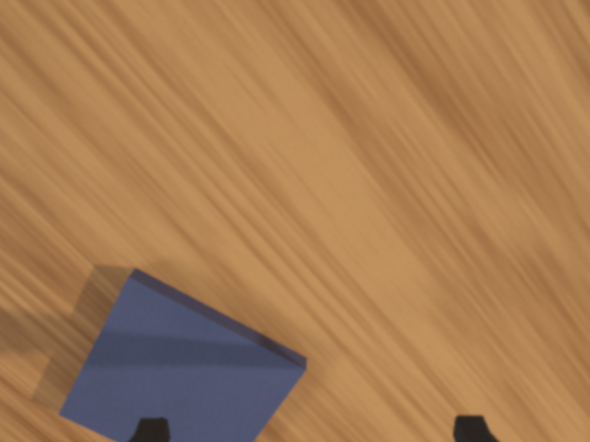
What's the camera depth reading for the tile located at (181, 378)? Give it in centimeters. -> 16.6 centimetres
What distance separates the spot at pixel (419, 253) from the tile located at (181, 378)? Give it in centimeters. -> 8.5 centimetres
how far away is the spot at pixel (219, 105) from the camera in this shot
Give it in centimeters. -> 14.2 centimetres
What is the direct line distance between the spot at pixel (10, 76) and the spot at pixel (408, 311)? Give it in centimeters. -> 13.1 centimetres
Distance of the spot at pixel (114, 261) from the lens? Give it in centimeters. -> 16.0 centimetres
